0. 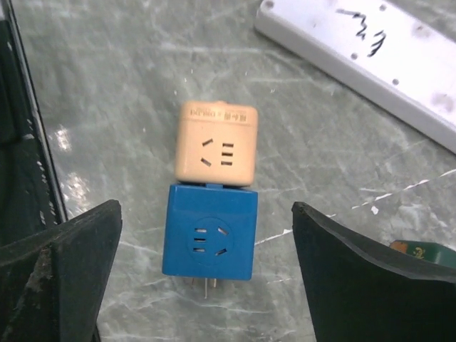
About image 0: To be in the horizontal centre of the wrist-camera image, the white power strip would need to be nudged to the left.
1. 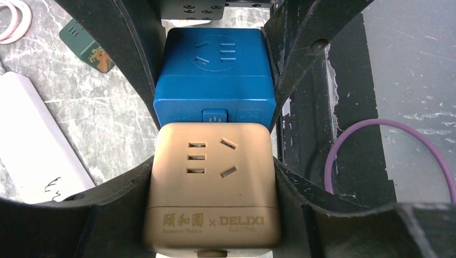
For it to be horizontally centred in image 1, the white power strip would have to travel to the right.
